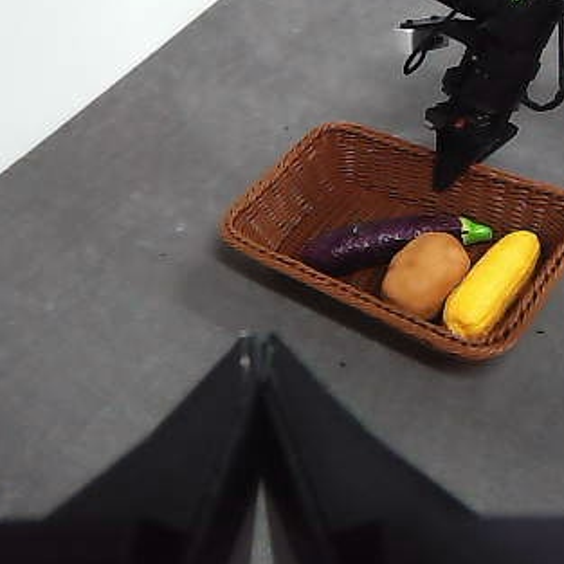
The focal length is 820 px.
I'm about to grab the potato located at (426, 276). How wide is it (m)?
0.056 meters wide.
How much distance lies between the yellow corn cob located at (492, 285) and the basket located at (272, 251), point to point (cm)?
approx 19.9 centimeters
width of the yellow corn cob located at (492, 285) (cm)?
That'd be about 4.2 centimeters.
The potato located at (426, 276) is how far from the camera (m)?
It's about 0.672 meters away.
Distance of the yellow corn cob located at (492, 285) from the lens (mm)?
Somewhere near 651 millimeters.
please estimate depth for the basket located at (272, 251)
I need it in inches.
29.4 inches from the camera.
